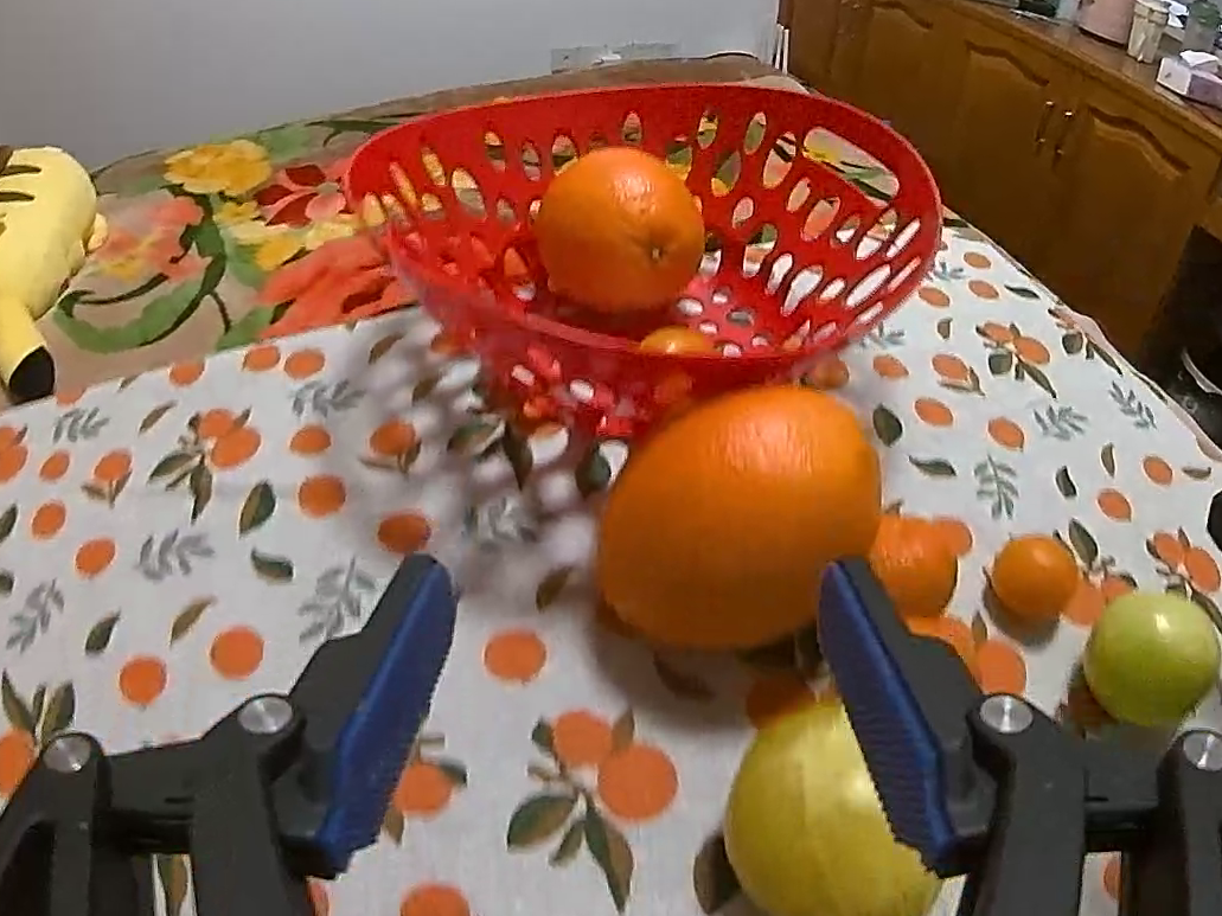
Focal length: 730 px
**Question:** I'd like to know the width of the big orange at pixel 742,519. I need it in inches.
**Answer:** 3.2

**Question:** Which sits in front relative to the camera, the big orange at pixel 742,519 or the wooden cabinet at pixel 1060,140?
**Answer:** big orange

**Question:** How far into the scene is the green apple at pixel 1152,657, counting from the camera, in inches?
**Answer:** 7.3

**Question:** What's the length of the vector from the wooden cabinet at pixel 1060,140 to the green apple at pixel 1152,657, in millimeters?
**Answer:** 1477

